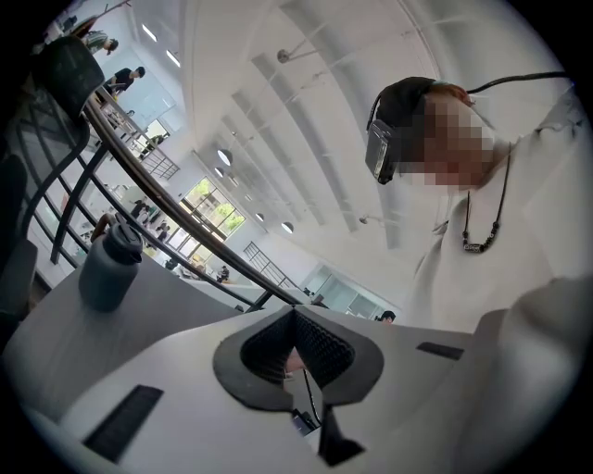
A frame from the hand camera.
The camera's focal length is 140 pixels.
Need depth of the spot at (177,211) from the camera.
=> 56.2 centimetres
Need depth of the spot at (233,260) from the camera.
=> 80.9 centimetres
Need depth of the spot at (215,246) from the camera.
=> 71.8 centimetres
